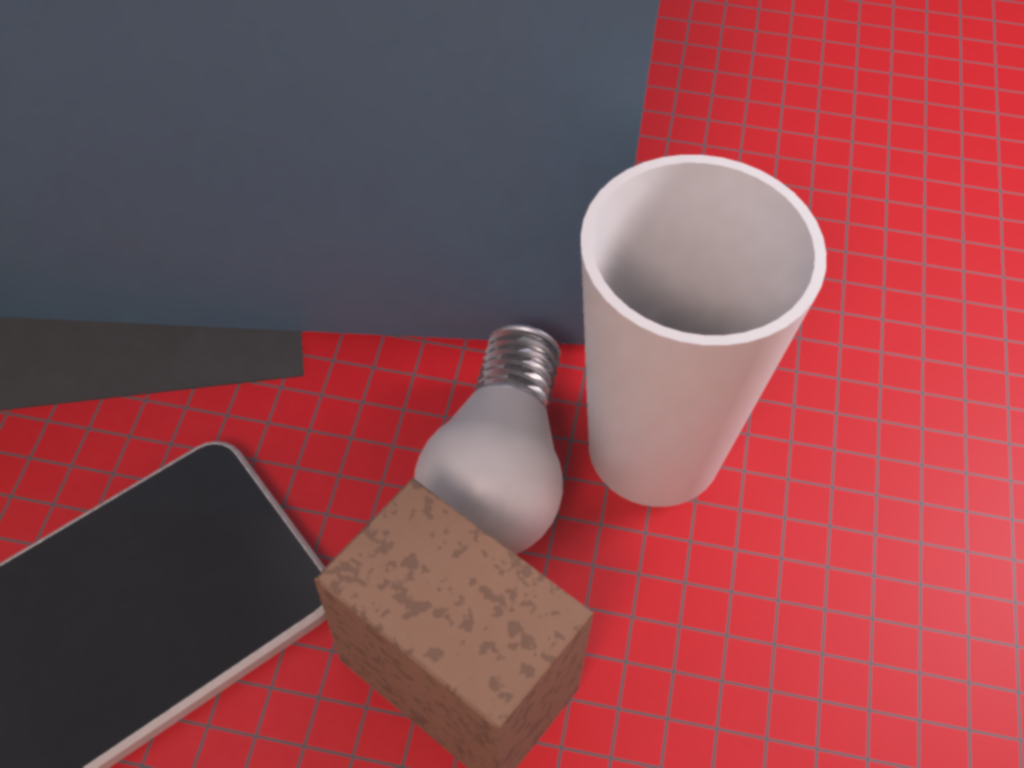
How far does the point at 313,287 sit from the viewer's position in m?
0.408

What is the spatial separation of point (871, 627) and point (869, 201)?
0.183 m

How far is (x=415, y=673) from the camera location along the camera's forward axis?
30.7 centimetres

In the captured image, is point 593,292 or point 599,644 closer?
point 593,292

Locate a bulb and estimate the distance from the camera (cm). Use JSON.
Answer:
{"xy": [502, 443], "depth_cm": 35.3}

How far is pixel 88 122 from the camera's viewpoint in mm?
345

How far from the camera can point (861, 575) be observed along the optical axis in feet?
1.254

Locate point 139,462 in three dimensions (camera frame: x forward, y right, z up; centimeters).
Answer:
(40.1, -12.8, -2.7)

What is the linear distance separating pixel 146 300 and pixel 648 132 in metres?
0.216

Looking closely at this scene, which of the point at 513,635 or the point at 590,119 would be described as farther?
the point at 590,119

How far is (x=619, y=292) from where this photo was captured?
36.3 cm

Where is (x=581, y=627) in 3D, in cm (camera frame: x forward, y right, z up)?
(30.4, 1.8, -6.4)

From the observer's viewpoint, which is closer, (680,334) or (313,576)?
(680,334)

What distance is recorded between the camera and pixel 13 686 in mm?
350

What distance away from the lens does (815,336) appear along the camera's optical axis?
43.4 cm

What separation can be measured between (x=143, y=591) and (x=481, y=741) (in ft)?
0.412

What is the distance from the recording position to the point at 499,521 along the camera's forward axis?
1.149ft

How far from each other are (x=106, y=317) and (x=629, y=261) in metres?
0.200
